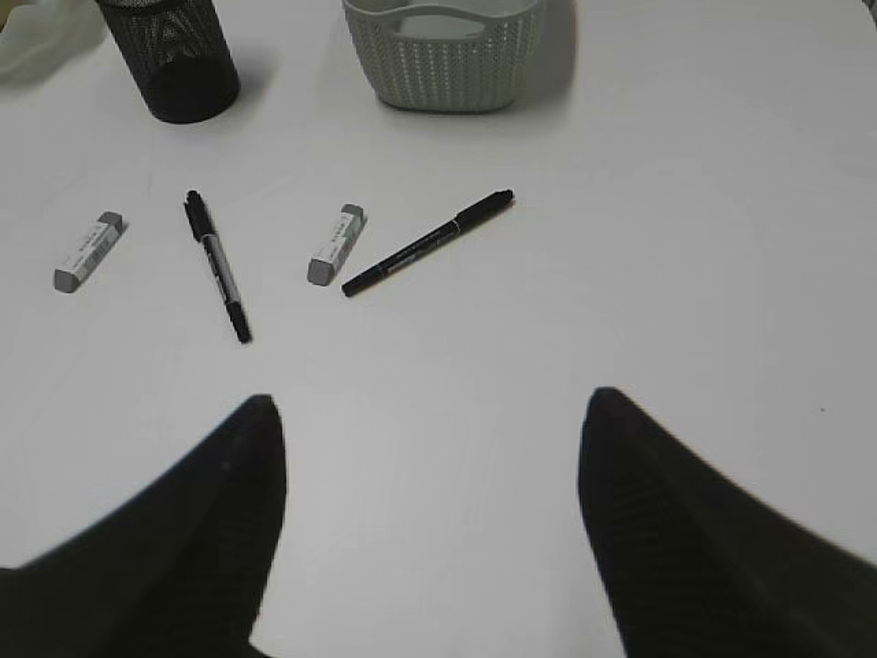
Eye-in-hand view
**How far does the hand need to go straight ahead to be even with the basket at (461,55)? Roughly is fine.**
About 40 cm

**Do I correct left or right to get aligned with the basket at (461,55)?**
Right

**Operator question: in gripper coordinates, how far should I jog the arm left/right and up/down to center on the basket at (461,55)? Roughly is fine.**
Right 3 cm, up 4 cm

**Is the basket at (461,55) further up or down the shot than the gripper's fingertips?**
Up

